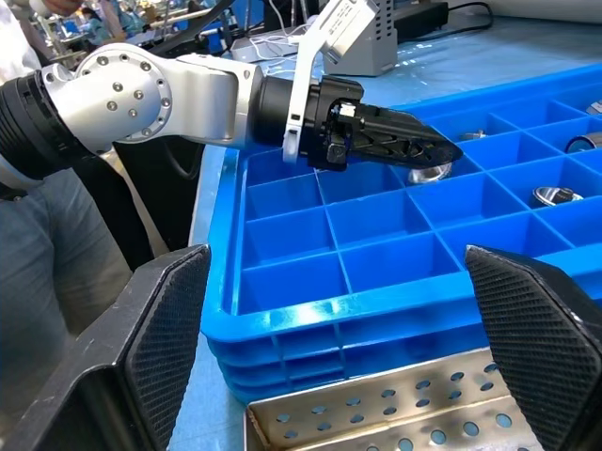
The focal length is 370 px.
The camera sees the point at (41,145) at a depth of twenty-three centimetres.
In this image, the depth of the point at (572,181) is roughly twenty-three centimetres.
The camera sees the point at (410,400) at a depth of fifteen centimetres.
